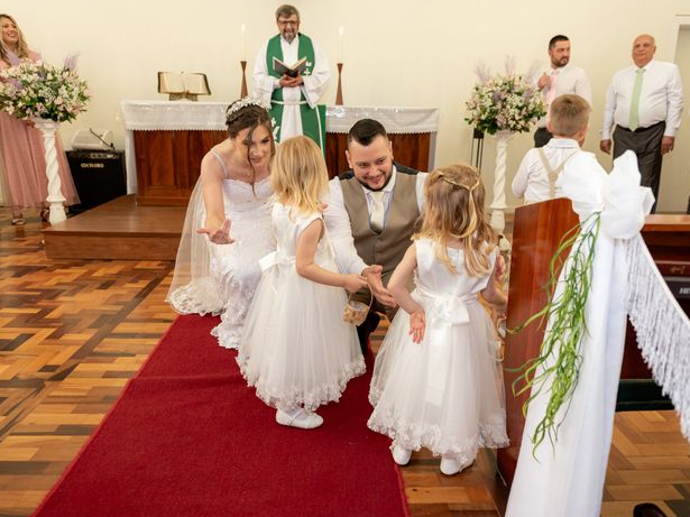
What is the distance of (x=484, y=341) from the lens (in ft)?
7.22

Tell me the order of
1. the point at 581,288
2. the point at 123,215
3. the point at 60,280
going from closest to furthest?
the point at 581,288 → the point at 60,280 → the point at 123,215

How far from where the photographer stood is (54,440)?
240cm

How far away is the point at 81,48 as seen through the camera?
7.40 meters

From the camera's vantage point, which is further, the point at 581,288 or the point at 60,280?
the point at 60,280

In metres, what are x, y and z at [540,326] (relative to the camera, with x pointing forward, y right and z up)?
(1.72, 0.59, -0.21)

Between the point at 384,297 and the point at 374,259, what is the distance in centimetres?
57

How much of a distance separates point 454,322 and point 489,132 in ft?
16.1

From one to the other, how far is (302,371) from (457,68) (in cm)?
626

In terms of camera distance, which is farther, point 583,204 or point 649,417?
point 649,417

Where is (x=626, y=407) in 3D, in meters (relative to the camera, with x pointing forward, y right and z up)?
(1.71, 0.85, -0.45)

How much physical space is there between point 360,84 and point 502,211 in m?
2.61

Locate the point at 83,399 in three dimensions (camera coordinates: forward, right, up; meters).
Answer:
(2.73, -1.24, -0.67)

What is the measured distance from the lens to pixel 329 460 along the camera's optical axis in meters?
2.25

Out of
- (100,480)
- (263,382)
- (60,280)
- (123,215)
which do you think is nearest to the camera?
(100,480)

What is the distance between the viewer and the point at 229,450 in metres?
2.31

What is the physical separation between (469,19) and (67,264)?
5.75 metres

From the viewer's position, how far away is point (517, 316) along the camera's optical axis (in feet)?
6.67

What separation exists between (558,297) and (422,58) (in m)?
6.74

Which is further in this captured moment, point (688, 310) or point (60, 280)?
point (60, 280)

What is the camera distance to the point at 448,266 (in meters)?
2.01

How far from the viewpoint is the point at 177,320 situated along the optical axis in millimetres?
3742

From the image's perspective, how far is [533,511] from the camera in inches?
61.7
